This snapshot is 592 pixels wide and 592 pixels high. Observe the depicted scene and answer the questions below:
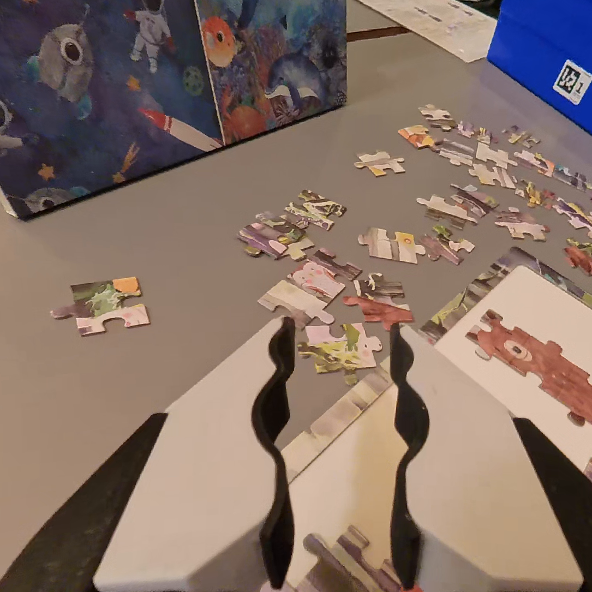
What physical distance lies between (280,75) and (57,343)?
0.268m

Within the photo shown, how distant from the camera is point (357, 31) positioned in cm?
59.5

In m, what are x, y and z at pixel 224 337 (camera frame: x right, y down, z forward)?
(-0.036, 0.024, 0.235)

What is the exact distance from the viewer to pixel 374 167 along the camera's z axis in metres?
0.378

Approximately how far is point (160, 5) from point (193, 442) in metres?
0.293

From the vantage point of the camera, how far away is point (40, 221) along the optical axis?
279mm

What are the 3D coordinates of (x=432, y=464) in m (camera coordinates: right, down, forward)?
(0.026, 0.032, 0.076)

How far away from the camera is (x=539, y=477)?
70 mm

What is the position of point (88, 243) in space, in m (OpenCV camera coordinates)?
(-0.114, -0.025, 0.272)

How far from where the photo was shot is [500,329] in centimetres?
26.5

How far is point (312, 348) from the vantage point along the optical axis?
9.32 inches

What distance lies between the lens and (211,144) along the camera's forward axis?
351mm

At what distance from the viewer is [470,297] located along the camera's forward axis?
11.12 inches

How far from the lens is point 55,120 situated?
275mm
